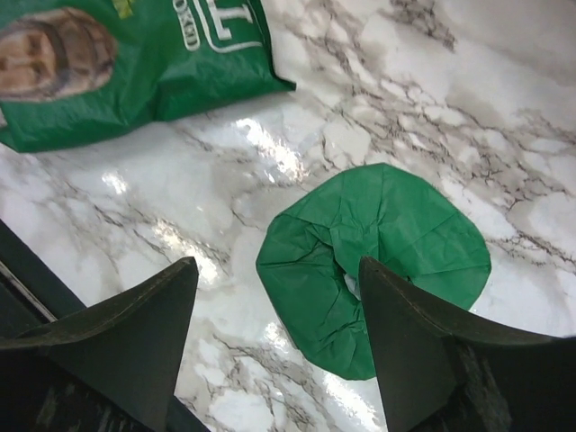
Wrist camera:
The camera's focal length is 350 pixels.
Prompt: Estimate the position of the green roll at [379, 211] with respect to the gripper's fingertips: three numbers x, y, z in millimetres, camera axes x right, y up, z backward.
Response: (52, 23, -36)

